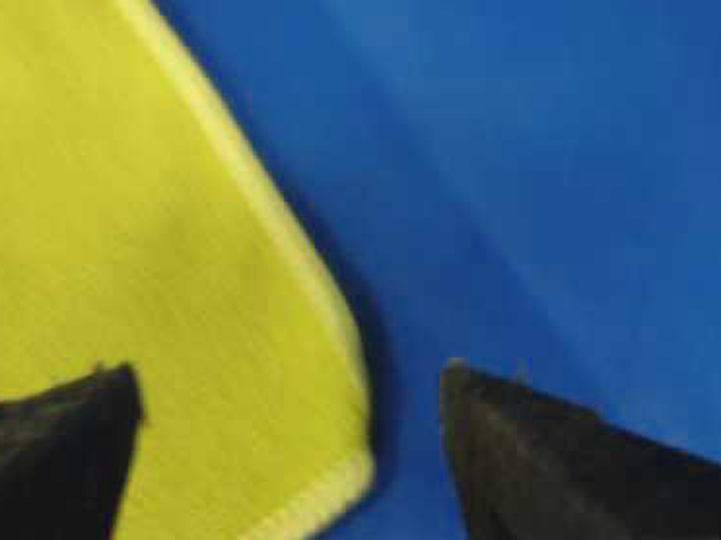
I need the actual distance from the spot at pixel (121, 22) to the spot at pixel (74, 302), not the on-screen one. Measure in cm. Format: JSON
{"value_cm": 6.3}
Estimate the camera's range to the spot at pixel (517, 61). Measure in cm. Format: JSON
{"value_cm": 27.5}
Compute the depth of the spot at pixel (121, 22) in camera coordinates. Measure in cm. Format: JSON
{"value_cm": 27.4}
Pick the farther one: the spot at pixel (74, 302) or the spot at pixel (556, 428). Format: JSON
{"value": "spot at pixel (74, 302)"}
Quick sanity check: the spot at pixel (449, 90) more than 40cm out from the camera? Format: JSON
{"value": false}
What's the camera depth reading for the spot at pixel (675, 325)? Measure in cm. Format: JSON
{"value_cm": 25.5}
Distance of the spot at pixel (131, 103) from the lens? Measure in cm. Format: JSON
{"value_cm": 26.8}
